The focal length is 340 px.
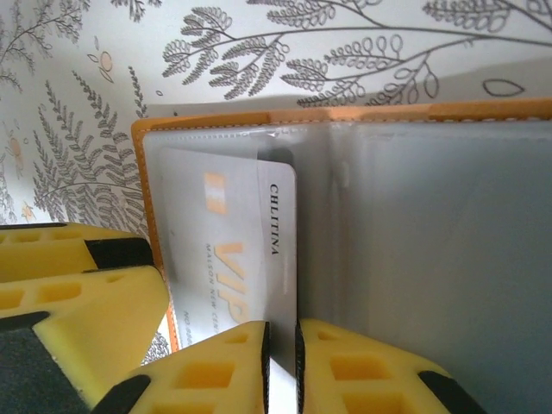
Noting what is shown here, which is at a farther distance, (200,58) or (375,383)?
(200,58)

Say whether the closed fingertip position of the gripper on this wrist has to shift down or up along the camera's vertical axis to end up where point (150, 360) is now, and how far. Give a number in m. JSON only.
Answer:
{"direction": "down", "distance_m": 0.045}

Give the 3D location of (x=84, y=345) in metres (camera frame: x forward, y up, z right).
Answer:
(0.082, -0.034, -0.047)

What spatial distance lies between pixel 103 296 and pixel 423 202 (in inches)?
3.24

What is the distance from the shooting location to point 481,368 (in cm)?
6.8

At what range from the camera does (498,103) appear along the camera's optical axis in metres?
0.063

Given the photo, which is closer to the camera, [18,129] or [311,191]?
[311,191]

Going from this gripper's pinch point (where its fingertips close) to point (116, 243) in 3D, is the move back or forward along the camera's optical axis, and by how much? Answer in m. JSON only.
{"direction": "forward", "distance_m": 0.034}

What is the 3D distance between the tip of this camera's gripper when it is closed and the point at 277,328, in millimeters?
3

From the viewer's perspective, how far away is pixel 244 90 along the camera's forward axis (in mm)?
96

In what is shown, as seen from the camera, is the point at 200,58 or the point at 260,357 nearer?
the point at 260,357

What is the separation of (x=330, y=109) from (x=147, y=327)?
84mm

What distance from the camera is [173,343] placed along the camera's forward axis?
153 mm

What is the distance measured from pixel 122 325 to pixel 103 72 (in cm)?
9.9

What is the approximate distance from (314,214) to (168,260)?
0.209 feet

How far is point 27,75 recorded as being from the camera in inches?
6.82

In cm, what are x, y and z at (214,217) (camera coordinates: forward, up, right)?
(9.9, -0.3, -1.9)

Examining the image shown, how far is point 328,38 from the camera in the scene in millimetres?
79

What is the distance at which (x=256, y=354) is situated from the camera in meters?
0.070

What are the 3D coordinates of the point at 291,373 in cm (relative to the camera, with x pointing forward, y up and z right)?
(9.3, -4.6, 0.4)

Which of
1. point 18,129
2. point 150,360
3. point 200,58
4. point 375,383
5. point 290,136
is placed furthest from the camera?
point 18,129

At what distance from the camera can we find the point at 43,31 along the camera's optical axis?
15.3cm

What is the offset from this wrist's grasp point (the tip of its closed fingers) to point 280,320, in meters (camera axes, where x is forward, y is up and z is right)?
(-0.002, 0.005, -0.001)

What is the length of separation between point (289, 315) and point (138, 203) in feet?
0.291

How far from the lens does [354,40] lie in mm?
75

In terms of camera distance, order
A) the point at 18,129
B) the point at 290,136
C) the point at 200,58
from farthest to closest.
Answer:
the point at 18,129
the point at 200,58
the point at 290,136

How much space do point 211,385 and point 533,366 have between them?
0.205ft
